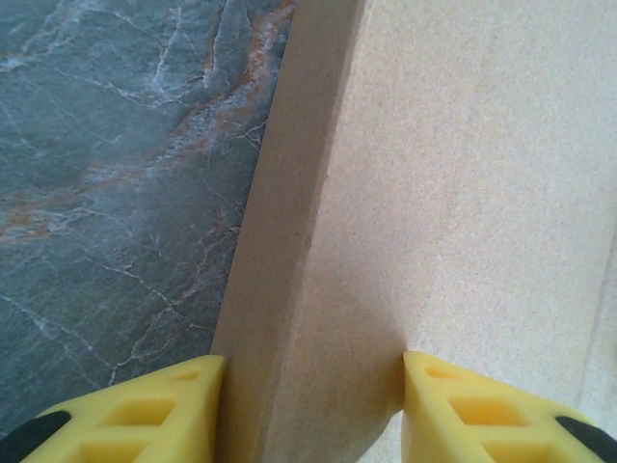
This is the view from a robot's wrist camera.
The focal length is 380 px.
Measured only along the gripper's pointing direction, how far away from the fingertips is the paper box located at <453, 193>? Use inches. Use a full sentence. The remaining forward travel before the fingers are even with the paper box located at <453, 193> is 1.0 in.
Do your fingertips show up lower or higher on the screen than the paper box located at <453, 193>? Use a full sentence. In the picture, the fingertips appear lower than the paper box located at <453, 193>.
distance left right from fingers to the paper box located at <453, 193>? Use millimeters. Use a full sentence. Laterally, the paper box located at <453, 193> lies away from the gripper tips by 38 mm right.
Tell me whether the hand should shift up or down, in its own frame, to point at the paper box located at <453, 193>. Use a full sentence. For pointing at the paper box located at <453, 193>, the required vertical shift in the end effector's frame is up.
